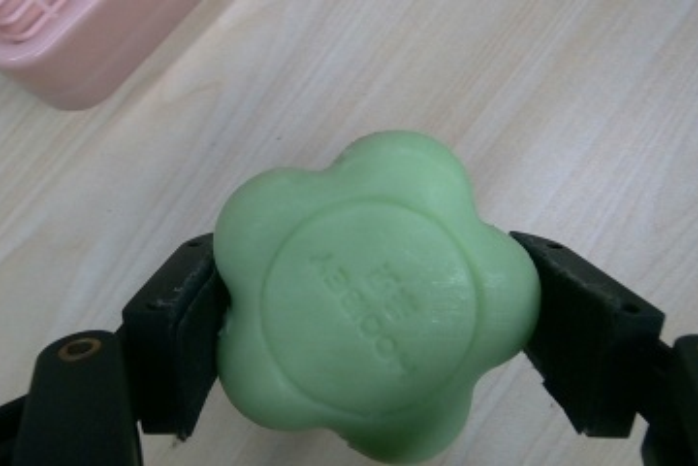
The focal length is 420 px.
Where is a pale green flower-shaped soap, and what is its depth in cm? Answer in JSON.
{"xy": [384, 288], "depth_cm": 7.2}
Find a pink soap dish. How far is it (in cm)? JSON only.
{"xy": [66, 45], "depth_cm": 13.6}
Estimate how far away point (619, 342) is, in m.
0.067
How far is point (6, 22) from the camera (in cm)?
14.9
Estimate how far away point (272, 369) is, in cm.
7.5
